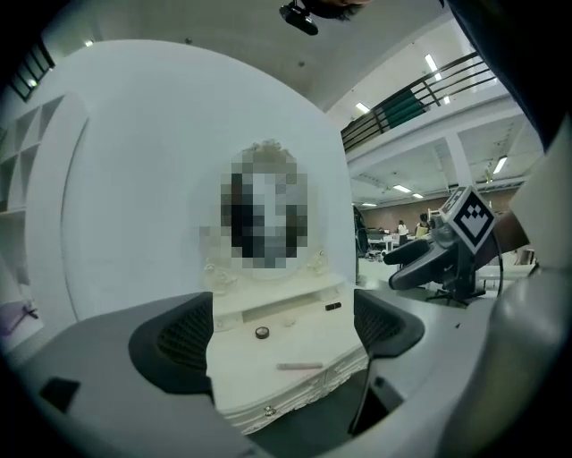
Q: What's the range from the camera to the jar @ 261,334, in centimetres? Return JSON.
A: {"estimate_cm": 41.1}
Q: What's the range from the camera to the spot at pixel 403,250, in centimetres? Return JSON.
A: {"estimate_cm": 22.2}
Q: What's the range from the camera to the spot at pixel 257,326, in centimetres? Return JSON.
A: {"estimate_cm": 45.9}
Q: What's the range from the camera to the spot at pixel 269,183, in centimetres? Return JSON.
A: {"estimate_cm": 72.7}
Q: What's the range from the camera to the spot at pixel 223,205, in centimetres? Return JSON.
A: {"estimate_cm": 59.3}
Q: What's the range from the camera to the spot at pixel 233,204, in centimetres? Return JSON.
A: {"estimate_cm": 62.8}
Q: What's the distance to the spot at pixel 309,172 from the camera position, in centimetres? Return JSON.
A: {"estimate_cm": 82.1}
